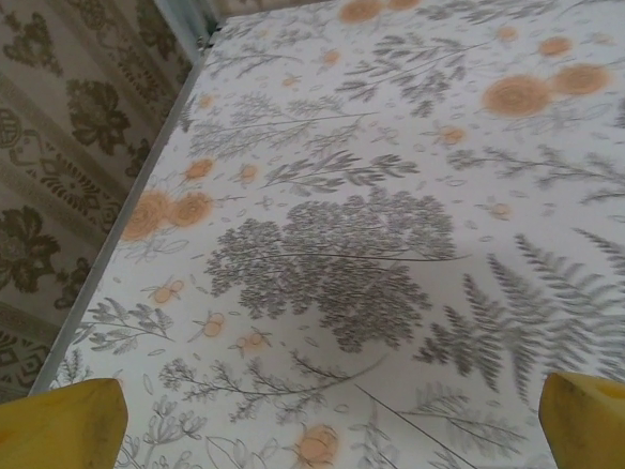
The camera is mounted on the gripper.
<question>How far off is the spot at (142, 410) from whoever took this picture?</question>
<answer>23.4cm</answer>
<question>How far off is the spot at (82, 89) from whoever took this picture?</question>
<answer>36.9cm</answer>
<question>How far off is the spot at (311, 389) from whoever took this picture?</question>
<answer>21.3cm</answer>
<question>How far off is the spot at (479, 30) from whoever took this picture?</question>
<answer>32.5cm</answer>
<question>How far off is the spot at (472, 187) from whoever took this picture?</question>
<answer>25.0cm</answer>
